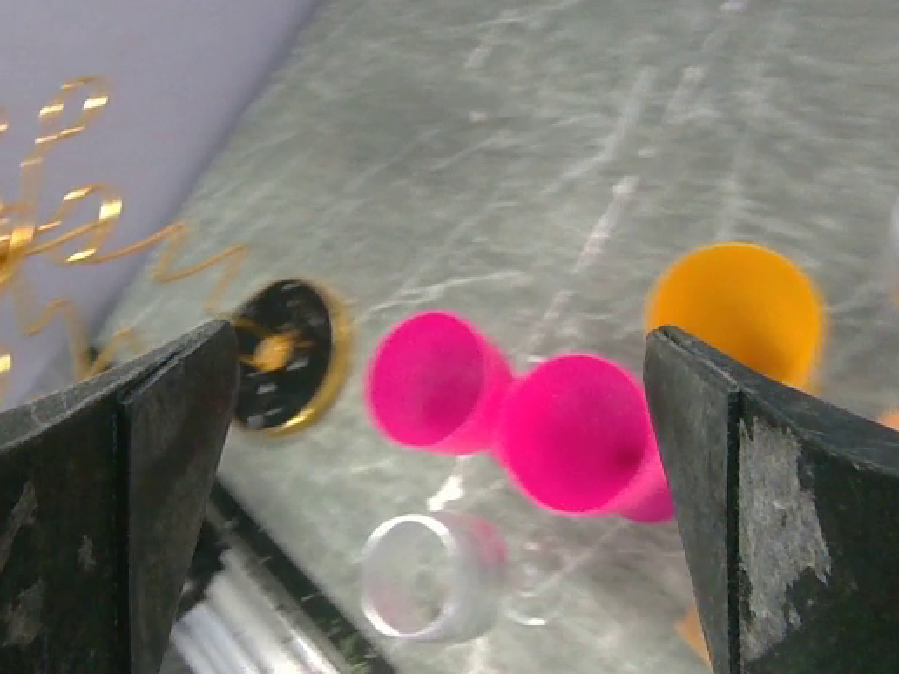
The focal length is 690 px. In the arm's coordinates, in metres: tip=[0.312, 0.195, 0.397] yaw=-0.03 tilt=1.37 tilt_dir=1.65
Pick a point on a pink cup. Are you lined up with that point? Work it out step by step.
Pink cup: at (438, 385)
Where the gripper would land if it went straight down: (728, 506)
Gap right in the picture ≈ -0.159 m
Gap up in the picture ≈ 0.073 m
Picture right, in the arm's axes = (cos(yaw), sin(yaw)) = (cos(-0.03), sin(-0.03)) = (1.000, -0.030)
Picture up, in the arm's axes = (-sin(yaw), cos(yaw)) = (0.030, 1.000)
Move = gap right × picture right + gap up × picture up = -0.159 × (1.000, -0.030) + 0.073 × (0.030, 1.000) = (-0.157, 0.078) m
Target = tip + move = (0.312, 0.195) + (-0.157, 0.078) = (0.155, 0.273) m
Distance to move = √((-0.157)² + 0.078²) = 0.175 m
Lined up (within 0.02 m)? 0.175 ≥ 0.02, so no
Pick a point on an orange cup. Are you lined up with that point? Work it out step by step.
Orange cup: at (739, 295)
Where the gripper would land if it went straight down: (728, 506)
Gap right in the picture ≈ 0.040 m
Gap up in the picture ≈ 0.099 m
Picture right, in the arm's axes = (cos(yaw), sin(yaw)) = (cos(-0.03), sin(-0.03)) = (1.000, -0.030)
Picture up, in the arm's axes = (-sin(yaw), cos(yaw)) = (0.030, 1.000)
Move = gap right × picture right + gap up × picture up = 0.040 × (1.000, -0.030) + 0.099 × (0.030, 1.000) = (0.043, 0.098) m
Target = tip + move = (0.312, 0.195) + (0.043, 0.098) = (0.355, 0.293) m
Distance to move = √(0.043² + 0.098²) = 0.107 m
Lined up (within 0.02 m)? 0.107 ≥ 0.02, so no
